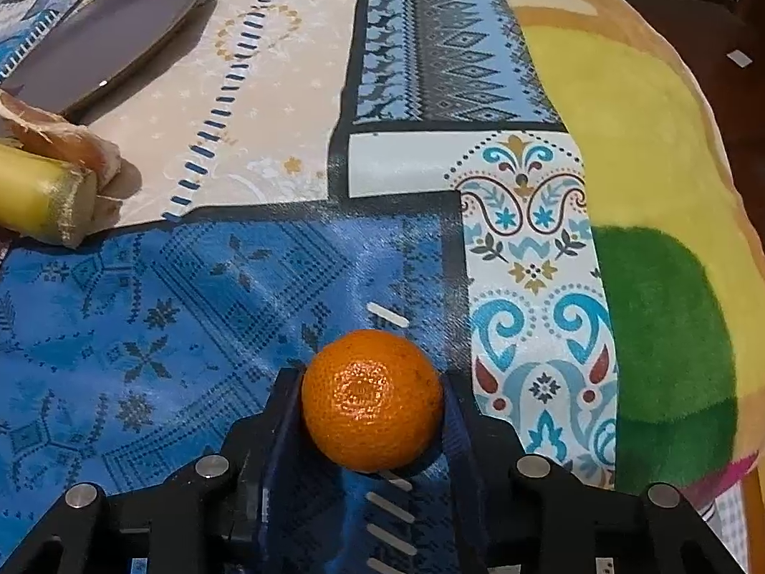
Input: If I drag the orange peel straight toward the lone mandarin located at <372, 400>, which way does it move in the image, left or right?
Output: right
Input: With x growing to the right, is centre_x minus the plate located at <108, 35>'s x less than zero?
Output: no
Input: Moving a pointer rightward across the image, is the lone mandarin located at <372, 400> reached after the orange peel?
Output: yes
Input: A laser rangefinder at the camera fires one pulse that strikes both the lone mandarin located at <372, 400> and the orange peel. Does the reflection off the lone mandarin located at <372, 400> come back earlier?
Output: yes
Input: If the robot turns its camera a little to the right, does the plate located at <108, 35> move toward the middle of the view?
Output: no
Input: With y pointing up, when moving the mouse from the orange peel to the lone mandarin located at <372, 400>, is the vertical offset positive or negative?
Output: negative
